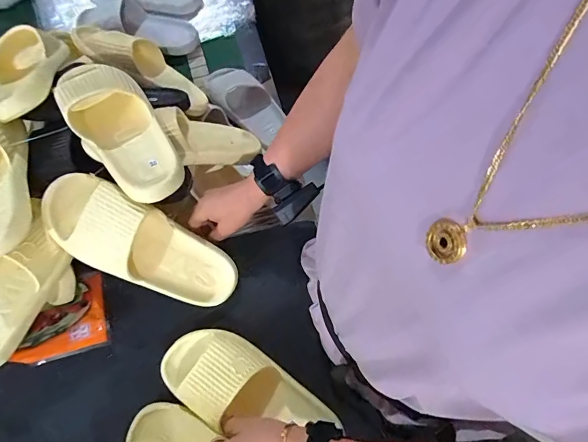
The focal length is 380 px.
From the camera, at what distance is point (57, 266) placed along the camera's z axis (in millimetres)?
505

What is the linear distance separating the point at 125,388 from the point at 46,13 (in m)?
0.96

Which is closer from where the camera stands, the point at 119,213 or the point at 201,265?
the point at 119,213

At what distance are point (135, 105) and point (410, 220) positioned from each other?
17.56 inches

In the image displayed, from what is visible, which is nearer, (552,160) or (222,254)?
(552,160)

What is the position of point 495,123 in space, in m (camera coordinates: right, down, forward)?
(0.096, -0.046, 0.186)

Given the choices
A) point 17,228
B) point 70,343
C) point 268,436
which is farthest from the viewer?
point 70,343

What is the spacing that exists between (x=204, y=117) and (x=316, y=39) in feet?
2.67

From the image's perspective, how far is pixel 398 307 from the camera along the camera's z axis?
0.26 metres

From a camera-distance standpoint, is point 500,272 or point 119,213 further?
point 119,213

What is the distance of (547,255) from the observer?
173 mm

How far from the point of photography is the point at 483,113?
189mm

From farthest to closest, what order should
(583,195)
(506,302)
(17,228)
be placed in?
1. (17,228)
2. (506,302)
3. (583,195)

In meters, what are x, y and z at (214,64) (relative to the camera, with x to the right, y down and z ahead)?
(-0.188, -0.367, 0.912)

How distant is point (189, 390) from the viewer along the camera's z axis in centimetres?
47.6

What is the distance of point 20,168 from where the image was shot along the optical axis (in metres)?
0.51

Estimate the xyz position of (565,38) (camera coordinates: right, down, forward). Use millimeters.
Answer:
(110, -74, 158)

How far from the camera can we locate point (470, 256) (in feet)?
0.67

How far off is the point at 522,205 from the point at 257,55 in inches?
33.30

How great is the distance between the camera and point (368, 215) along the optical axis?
10.54 inches

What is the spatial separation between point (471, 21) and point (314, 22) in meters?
1.29

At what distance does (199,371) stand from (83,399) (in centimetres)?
17.2

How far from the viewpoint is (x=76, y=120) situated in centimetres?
54.8
